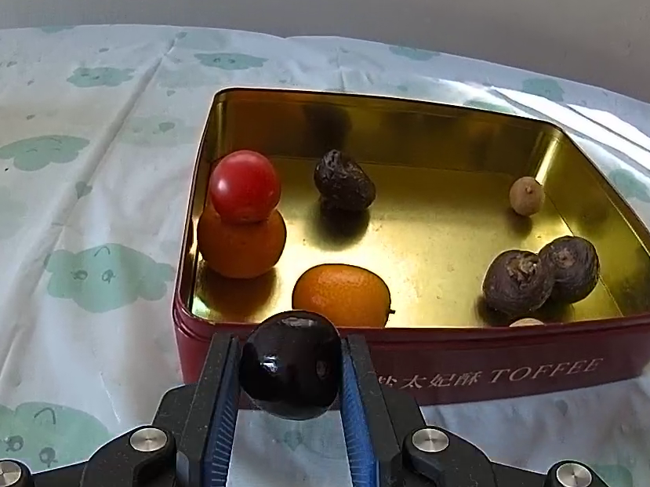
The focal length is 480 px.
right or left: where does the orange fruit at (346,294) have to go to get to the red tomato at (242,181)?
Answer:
left
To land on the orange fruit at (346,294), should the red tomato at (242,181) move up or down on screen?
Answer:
down
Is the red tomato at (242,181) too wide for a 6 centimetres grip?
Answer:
No.
